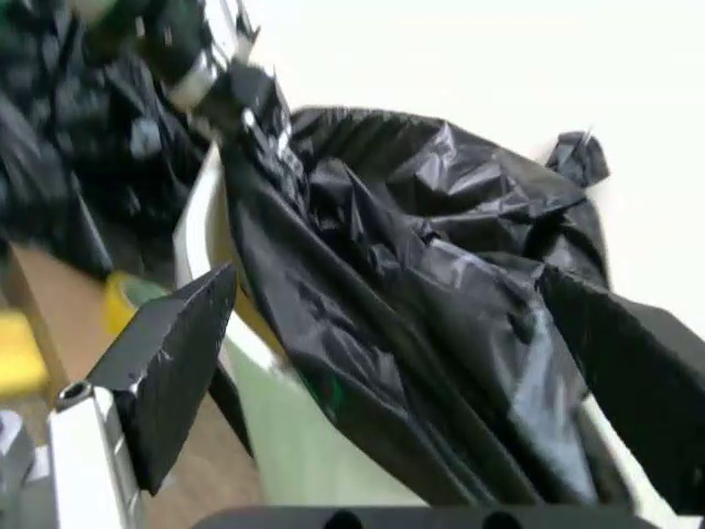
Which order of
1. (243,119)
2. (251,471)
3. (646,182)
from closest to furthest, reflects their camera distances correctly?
1. (243,119)
2. (646,182)
3. (251,471)

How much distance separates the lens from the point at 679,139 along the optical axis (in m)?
0.413

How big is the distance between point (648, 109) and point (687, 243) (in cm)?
12.8

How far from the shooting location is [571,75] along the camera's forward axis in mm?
471

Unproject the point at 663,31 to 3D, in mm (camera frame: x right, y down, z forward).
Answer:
(385, -215, 428)

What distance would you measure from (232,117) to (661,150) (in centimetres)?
48.6

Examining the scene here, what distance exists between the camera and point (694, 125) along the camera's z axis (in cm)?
40.8

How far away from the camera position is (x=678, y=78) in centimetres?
41.8

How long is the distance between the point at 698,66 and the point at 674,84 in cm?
2.4

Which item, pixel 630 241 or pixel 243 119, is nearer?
pixel 243 119

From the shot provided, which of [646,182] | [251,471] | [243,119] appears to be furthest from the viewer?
[251,471]

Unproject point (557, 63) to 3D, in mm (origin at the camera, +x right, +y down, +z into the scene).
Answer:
(286, -208, 479)

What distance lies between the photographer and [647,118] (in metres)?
0.429

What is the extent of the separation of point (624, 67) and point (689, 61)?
0.061 meters

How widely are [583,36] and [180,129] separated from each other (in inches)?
28.10

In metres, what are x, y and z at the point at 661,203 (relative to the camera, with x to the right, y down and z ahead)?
(0.371, -0.057, 0.415)

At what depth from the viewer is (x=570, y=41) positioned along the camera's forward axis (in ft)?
1.558

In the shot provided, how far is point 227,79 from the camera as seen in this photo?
0.820 ft

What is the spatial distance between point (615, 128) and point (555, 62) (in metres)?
0.102

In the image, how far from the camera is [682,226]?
405mm

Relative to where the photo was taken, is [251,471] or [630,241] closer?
[630,241]

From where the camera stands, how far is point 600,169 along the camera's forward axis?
0.432 metres
